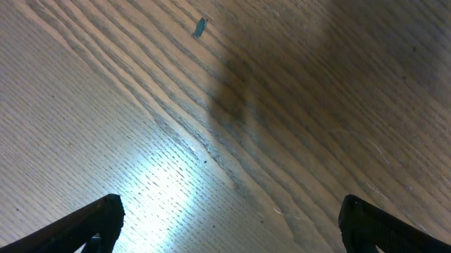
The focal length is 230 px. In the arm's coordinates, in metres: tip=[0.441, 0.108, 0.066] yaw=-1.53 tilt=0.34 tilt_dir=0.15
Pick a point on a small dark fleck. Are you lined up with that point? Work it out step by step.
Small dark fleck: at (201, 25)
Where the gripper would land: (229, 158)
Gap right in the picture: about -0.022 m
Gap up in the picture: about 0.098 m
Picture right, in the arm's axes = (cos(yaw), sin(yaw)) = (cos(-1.53), sin(-1.53)) = (0.041, -0.999)
Picture up, in the arm's axes = (-sin(yaw), cos(yaw)) = (0.999, 0.041)
Move = gap right * picture right + gap up * picture up = -0.022 * (0.041, -0.999) + 0.098 * (0.999, 0.041) = (0.097, 0.026) m
Target = tip + move = (0.441, 0.108) + (0.097, 0.026) = (0.538, 0.134) m
Length of the move = sqrt(0.097^2 + 0.026^2) = 0.100 m
Lined up (within 0.02 m)? 0.100 >= 0.02, so no
